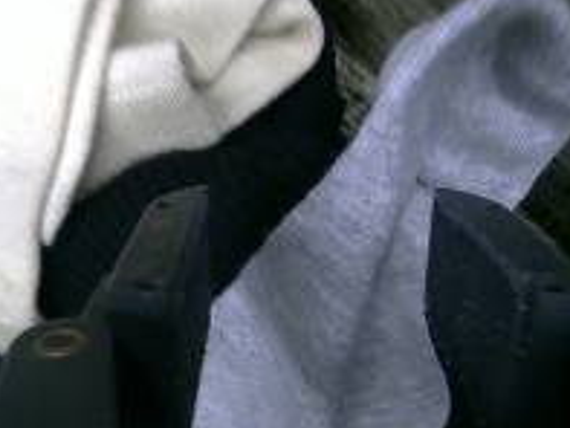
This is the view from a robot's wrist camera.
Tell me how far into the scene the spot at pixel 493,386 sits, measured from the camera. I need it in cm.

About 7.9 cm.

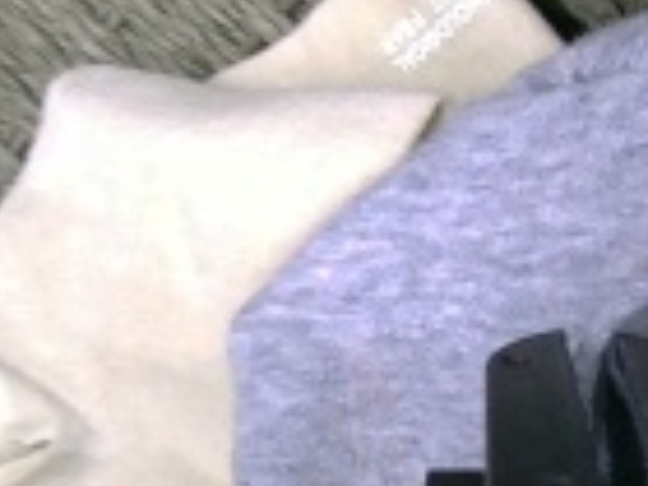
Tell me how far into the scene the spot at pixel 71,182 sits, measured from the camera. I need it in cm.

About 18.0 cm.

